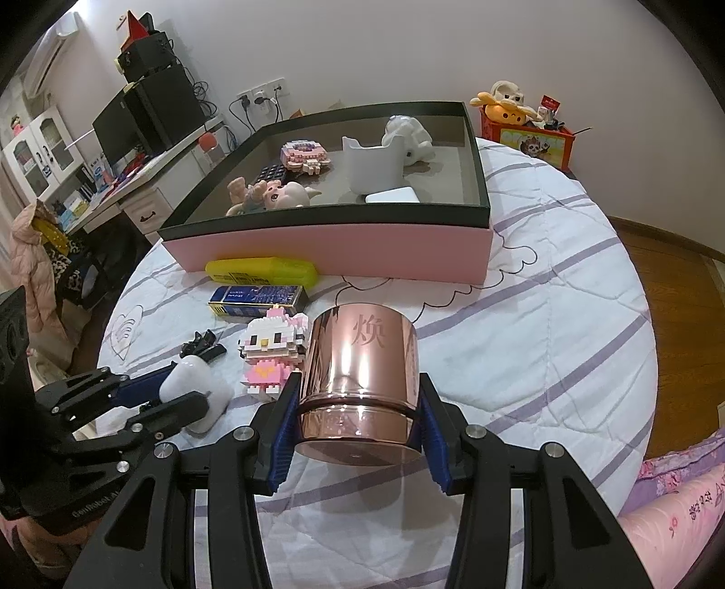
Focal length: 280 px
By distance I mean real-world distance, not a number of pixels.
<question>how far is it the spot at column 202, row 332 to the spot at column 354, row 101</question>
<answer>Just about 112.8 cm.</answer>
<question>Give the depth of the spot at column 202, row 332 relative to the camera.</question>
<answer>I'd estimate 19.9 cm.</answer>
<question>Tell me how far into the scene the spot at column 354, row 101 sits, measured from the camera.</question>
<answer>It's 90.8 cm away.</answer>
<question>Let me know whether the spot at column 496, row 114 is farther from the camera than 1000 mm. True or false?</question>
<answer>False</answer>
